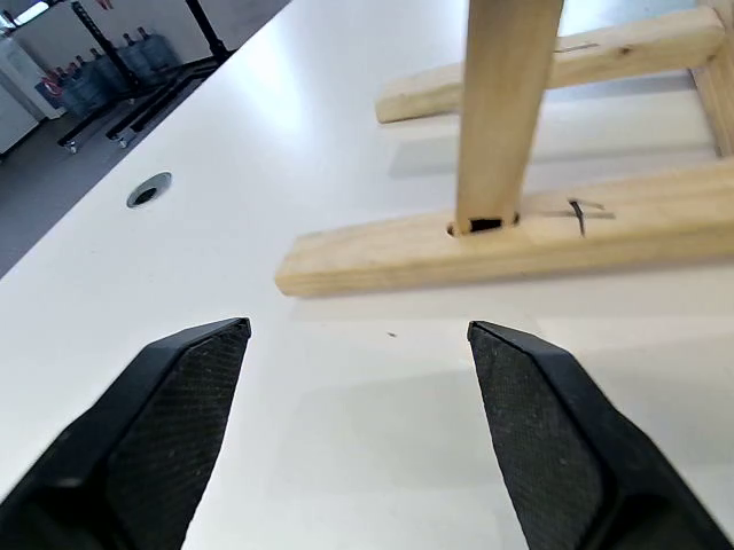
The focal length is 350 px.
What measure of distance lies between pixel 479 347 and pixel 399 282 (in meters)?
0.085

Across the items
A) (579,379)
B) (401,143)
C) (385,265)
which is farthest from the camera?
(401,143)

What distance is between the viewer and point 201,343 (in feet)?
0.246

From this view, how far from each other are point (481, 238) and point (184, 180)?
338mm

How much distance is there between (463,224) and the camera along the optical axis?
0.155 m

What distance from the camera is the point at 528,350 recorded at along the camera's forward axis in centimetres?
7.1

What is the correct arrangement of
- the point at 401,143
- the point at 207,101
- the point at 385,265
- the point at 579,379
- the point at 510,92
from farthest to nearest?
the point at 207,101, the point at 401,143, the point at 385,265, the point at 510,92, the point at 579,379

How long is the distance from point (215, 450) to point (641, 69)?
10.99 inches

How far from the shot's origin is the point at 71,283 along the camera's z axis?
321 mm

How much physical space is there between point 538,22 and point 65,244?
0.459m

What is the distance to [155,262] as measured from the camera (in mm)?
294

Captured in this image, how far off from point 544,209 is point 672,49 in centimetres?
14.1

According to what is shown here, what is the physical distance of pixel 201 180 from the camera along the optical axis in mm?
355

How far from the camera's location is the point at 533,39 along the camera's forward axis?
10.2cm

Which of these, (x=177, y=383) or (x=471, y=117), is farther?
(x=471, y=117)

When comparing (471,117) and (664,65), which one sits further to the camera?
(664,65)

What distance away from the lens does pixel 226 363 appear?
0.087m

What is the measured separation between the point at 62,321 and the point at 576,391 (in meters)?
0.370

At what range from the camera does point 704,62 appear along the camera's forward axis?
0.191 m

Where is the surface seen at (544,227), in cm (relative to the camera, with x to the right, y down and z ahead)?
(7.3, -3.0, 14.3)

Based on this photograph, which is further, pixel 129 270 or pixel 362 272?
pixel 129 270

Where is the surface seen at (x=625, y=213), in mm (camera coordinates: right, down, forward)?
(98, -33, 132)

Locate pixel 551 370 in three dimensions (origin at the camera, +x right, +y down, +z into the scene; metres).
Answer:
(0.034, 0.013, 0.065)
